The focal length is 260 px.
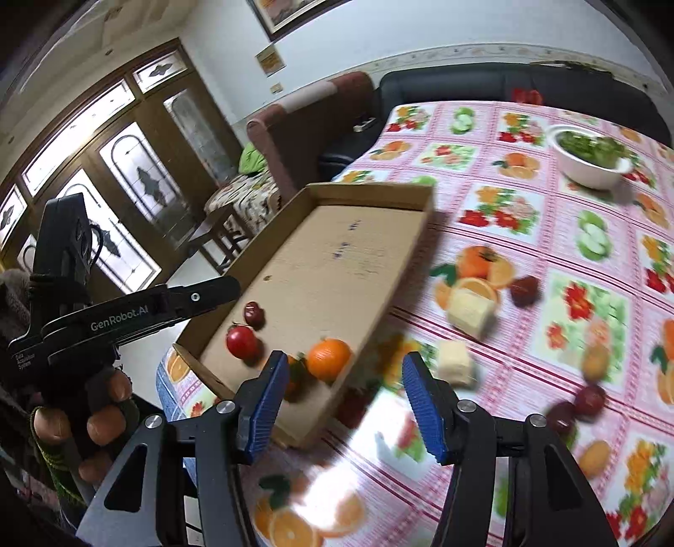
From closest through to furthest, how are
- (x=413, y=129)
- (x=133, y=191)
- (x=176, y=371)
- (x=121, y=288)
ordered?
1. (x=176, y=371)
2. (x=413, y=129)
3. (x=133, y=191)
4. (x=121, y=288)

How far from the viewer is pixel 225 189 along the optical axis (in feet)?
7.696

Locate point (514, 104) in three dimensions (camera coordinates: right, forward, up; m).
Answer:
(0.347, 0.339, 0.377)

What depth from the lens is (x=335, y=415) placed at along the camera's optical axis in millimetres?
189

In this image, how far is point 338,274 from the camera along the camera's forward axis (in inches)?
11.13

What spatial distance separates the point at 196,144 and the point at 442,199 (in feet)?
10.568

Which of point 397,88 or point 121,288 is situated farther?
point 121,288

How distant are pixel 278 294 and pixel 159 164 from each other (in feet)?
9.857

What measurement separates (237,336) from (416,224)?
0.236 meters

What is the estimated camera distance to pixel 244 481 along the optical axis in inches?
6.34

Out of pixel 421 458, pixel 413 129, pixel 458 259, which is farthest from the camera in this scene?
pixel 413 129

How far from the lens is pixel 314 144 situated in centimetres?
131.3

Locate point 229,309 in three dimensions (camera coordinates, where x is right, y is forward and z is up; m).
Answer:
(-0.148, 0.312, -0.025)

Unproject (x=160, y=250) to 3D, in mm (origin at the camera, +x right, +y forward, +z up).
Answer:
(-2120, 2425, 454)

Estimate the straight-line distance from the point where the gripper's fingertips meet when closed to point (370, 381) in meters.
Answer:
0.083

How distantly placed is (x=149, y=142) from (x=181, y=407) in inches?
120.67

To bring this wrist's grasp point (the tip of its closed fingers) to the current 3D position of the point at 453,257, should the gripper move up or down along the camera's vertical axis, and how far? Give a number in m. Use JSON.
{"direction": "up", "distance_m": 0.070}

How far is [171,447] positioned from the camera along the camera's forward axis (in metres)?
0.057

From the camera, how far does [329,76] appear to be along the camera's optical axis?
156.7cm

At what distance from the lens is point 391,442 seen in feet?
0.529

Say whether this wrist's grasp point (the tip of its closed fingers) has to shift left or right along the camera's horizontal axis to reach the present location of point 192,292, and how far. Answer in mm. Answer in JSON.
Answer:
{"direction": "left", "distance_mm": 94}

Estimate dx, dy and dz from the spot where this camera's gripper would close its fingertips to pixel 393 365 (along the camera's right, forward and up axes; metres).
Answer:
(0.039, 0.073, -0.025)

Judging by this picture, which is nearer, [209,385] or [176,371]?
[209,385]

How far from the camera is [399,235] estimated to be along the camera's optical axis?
0.293m

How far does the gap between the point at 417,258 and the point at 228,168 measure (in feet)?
11.038

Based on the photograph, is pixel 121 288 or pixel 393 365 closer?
pixel 393 365

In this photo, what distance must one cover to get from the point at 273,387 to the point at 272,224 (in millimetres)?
299
